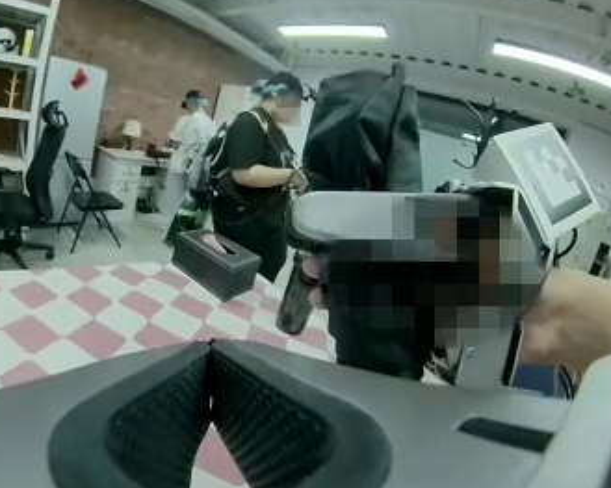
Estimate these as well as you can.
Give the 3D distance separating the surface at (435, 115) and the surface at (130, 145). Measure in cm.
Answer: Approximately 453.2 centimetres
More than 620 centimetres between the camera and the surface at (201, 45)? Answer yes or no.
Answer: No
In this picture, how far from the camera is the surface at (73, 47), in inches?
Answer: Approximately 68.5 inches
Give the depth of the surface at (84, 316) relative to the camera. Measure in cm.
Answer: Approximately 42.3 centimetres
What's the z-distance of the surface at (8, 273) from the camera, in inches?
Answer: Approximately 15.2 inches
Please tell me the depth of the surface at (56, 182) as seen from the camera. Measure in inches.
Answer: Approximately 70.2 inches
